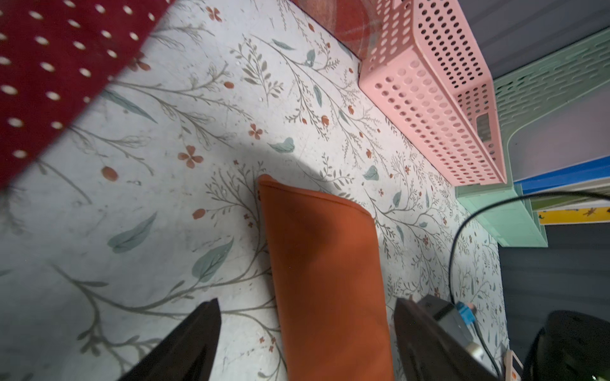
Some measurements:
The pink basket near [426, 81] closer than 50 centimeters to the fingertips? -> yep
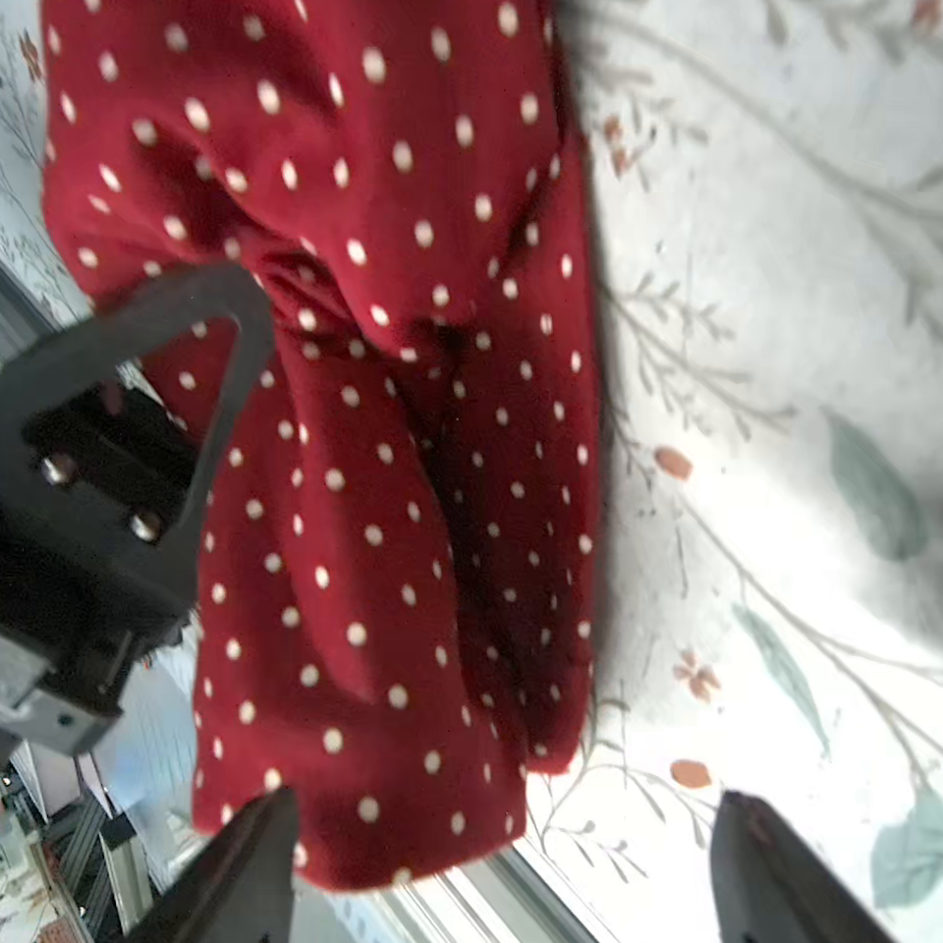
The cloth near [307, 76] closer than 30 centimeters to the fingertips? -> yep
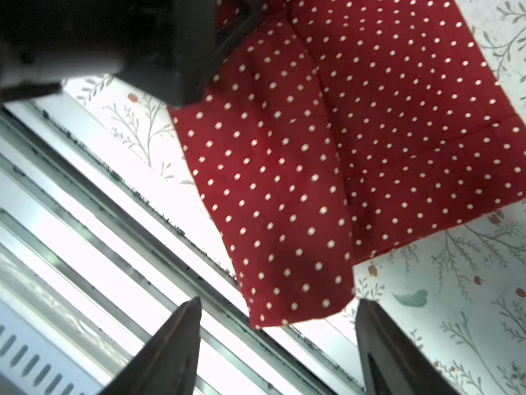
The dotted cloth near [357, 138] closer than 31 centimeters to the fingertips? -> yep
